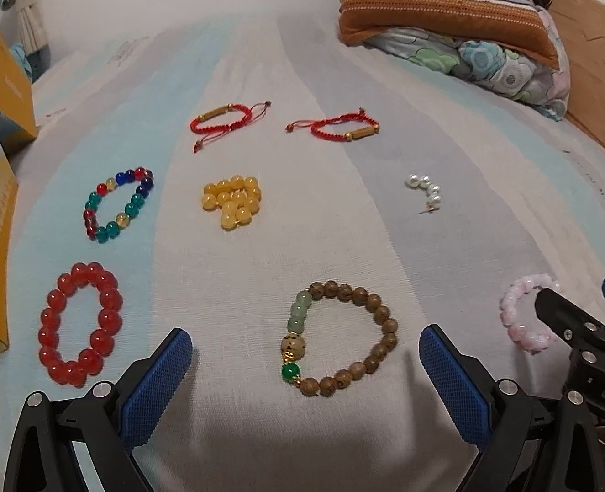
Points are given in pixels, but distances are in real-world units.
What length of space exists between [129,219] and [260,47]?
61.7 centimetres

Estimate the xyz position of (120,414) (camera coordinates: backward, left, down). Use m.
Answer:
(-0.054, 0.050, 0.045)

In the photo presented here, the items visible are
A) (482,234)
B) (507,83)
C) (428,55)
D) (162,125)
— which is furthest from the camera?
(428,55)

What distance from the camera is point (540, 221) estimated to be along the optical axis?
206mm

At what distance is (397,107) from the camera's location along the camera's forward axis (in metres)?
0.326

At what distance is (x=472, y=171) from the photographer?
0.794 ft

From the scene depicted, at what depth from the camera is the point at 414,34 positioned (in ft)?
1.919

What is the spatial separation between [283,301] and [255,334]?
2.3cm

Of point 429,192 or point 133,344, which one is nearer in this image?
point 133,344

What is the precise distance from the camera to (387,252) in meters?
0.167

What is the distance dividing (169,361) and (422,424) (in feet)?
0.375

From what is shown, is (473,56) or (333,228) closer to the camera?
(333,228)

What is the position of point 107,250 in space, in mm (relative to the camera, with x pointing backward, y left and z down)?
(-155, 130, 2)

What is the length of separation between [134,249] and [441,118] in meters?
0.386

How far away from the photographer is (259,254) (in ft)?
0.525

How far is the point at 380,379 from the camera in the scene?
0.390 ft

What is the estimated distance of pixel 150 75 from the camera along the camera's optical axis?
434 millimetres

